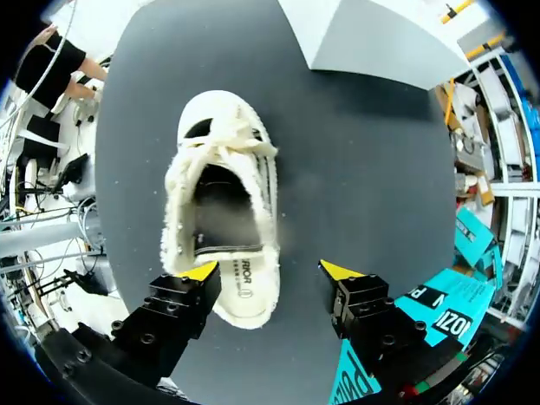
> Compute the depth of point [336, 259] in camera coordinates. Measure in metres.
0.223m
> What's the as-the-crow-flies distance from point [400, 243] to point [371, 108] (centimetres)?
21.2cm
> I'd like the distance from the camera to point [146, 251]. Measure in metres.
0.205m
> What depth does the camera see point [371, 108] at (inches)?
8.5in
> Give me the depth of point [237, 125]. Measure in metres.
0.129m
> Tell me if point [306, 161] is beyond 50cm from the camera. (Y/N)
N
